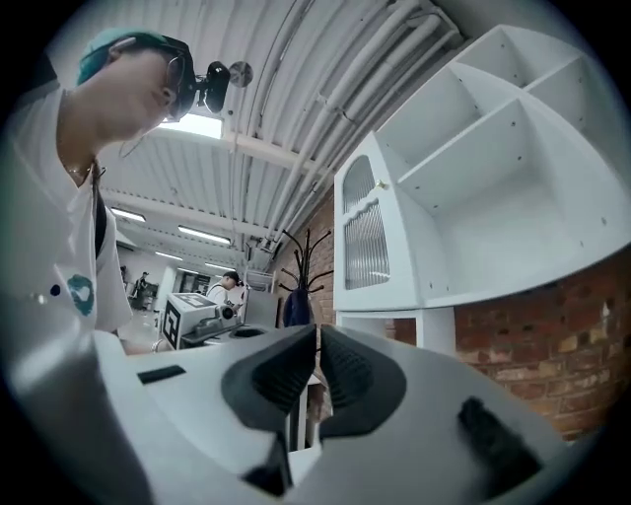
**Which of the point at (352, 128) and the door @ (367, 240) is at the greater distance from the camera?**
the point at (352, 128)

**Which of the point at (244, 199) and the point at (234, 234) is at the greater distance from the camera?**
the point at (234, 234)

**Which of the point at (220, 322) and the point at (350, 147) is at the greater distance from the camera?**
the point at (350, 147)

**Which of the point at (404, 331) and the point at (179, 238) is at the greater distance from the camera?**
the point at (179, 238)

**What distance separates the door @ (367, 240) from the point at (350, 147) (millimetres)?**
around 1141 mm

